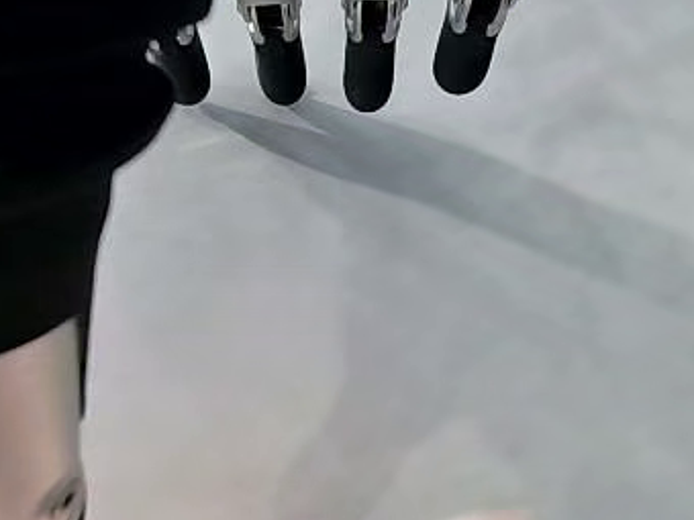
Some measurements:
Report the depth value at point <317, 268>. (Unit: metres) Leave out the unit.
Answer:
0.206
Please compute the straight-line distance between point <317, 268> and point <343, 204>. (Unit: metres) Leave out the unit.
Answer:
0.023
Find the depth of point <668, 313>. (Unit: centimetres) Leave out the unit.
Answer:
27.6
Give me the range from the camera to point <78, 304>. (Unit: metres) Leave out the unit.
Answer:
0.080
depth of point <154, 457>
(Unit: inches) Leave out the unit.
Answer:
7.1
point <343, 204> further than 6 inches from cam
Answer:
yes
